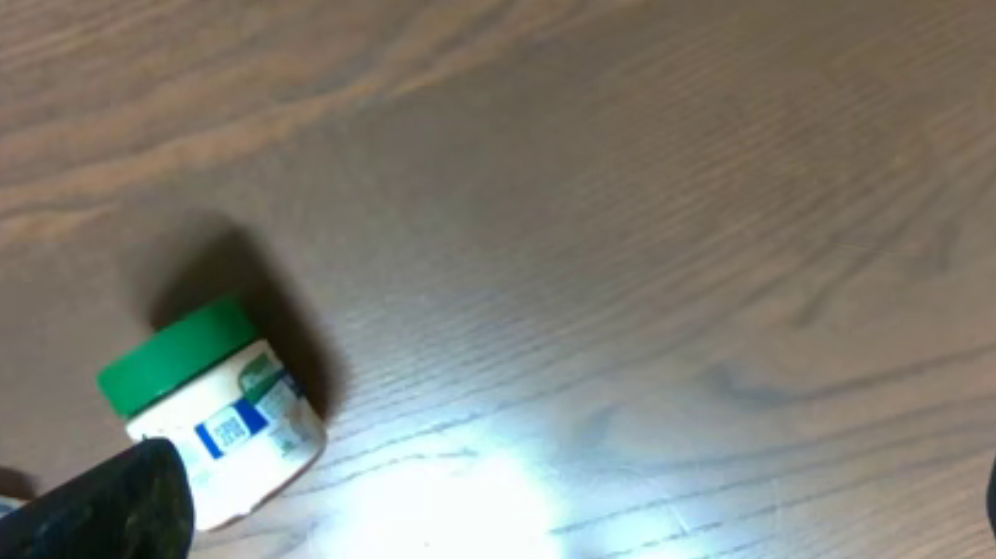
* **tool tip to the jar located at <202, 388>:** 0.277 metres
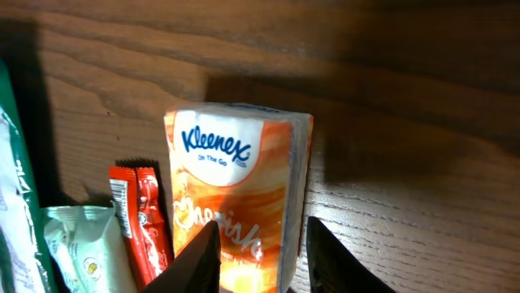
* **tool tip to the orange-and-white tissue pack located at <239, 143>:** 0.037 metres
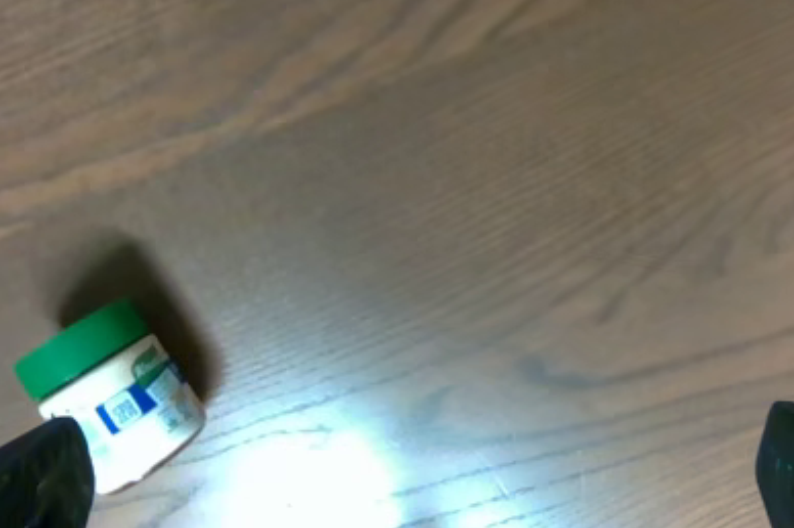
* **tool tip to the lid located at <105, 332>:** 0.293 metres
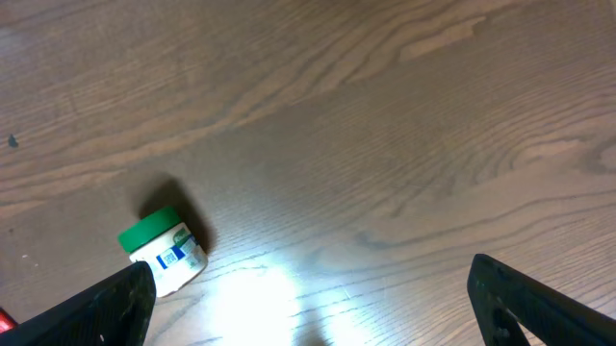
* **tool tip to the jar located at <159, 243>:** 0.276 metres
